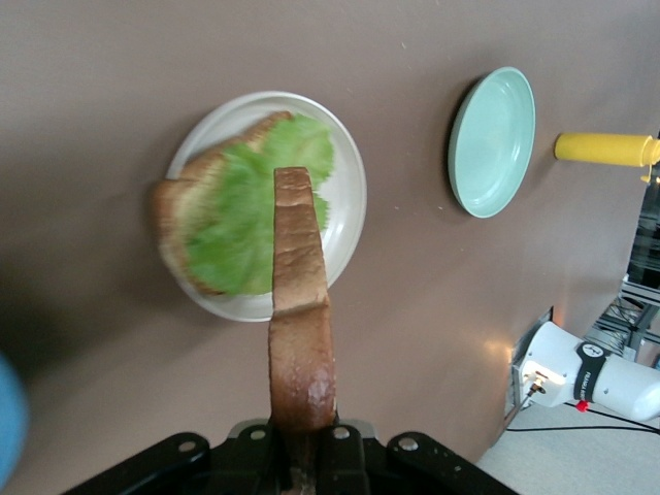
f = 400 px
Please tell me the depth of the lettuce at [242, 217] as seen from the camera.
(1) 12 centimetres
(2) 31 centimetres
(3) 19 centimetres
2

Give the 3D distance separating point [563, 444] and the held slice at [298, 309].
(1) 119 centimetres
(2) 177 centimetres
1

I need to know if the held slice at [298, 309] is closer than 30 centimetres to the camera.
(1) Yes
(2) No
1

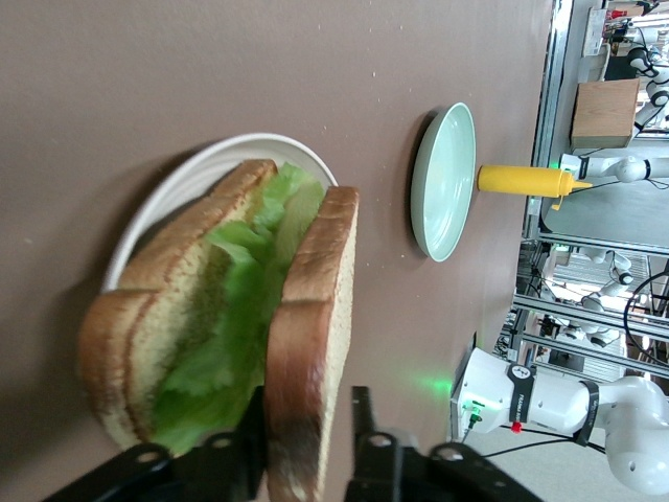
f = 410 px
Please tell me the depth of the top bread slice at [312, 335] as seen from the camera.
(1) 7 centimetres
(2) 13 centimetres
2

Give the 3D distance separating the top bread slice at [312, 335] and point [482, 279].
(1) 93 centimetres
(2) 190 centimetres
1

I need to know if point [208, 76] is closer than 10 centimetres to the camera.
(1) Yes
(2) No
2

